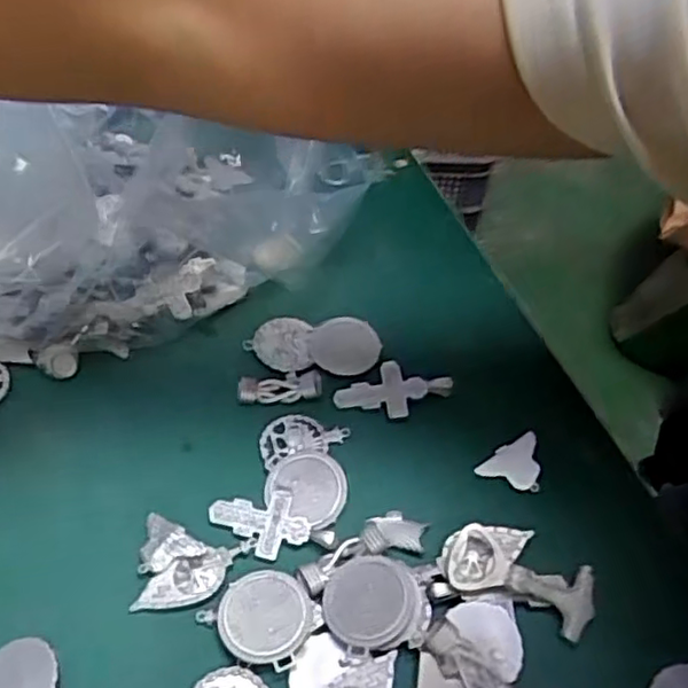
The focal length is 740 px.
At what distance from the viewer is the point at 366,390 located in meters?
0.400

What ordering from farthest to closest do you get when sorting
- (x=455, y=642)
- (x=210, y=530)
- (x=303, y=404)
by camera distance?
(x=303, y=404) → (x=210, y=530) → (x=455, y=642)

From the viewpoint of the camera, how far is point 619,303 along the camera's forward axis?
1333mm

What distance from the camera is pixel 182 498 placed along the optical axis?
373 mm

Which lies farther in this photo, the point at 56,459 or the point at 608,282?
the point at 608,282

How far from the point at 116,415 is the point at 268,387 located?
0.275 feet

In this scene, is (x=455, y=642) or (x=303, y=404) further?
(x=303, y=404)

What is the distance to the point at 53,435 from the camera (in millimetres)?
390

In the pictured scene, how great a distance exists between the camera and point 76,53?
221 mm

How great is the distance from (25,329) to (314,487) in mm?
182

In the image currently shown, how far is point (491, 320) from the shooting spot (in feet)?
1.417

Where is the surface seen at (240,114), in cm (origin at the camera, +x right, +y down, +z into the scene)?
(-3.6, -8.0, 25.5)

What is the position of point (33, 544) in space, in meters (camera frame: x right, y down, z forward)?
(-0.152, 0.098, 0.361)

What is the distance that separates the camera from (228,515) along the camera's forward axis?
35.8 cm

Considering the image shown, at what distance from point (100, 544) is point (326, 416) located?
12.9 centimetres

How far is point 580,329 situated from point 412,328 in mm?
940

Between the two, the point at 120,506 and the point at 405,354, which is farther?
the point at 405,354

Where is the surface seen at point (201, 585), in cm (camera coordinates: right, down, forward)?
(-6.6, 11.1, 33.9)

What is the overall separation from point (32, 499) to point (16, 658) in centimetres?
8.1

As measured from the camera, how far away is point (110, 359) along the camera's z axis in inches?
16.20

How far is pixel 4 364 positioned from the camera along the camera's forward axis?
0.409m

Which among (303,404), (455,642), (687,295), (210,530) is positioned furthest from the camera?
(687,295)

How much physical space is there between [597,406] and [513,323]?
3.068 ft
